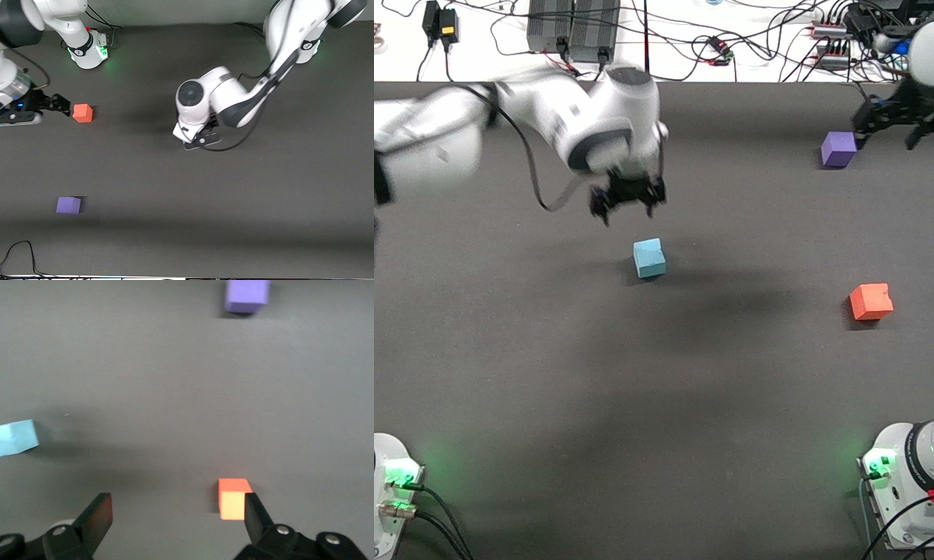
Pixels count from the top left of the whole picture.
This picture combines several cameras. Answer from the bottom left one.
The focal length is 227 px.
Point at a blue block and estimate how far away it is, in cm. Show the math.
Location: (18, 438)
Endpoints: (13, 422), (20, 452)
Span in the image = √((20 − 13)² + (452 − 422)²) = 31 px
True span ≈ 6.4 cm
Distance from the camera = focal length × true span / span in the image = 227 × 6.4 / 31 = 46.9 cm
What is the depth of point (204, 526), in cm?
53.3
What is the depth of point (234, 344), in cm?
45.8
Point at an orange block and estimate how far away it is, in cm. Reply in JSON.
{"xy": [233, 499], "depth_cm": 45.6}
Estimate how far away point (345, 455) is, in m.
0.488
